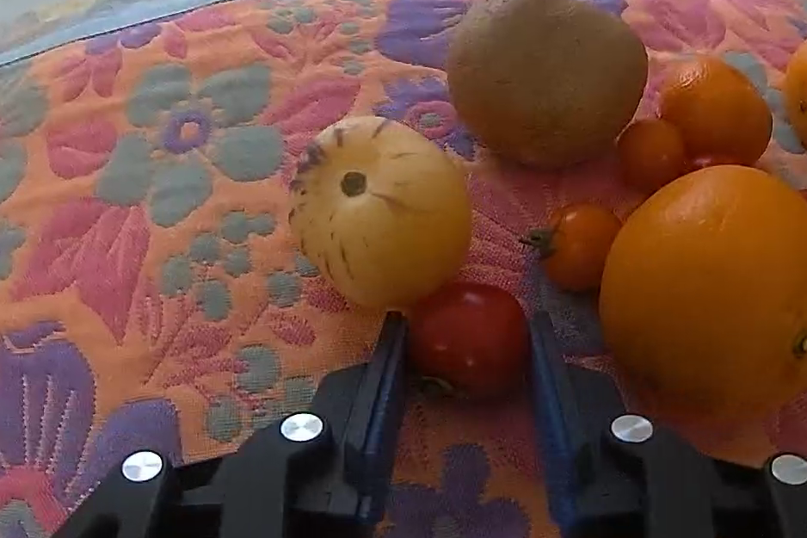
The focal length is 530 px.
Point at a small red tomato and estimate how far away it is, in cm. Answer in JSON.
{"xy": [470, 337], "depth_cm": 10.9}
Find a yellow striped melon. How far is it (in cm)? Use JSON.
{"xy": [384, 210], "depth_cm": 10.8}
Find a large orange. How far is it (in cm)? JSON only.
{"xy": [723, 290], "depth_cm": 9.1}
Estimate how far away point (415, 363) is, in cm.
11.3
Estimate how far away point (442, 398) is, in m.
0.118
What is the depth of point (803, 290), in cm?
8.7
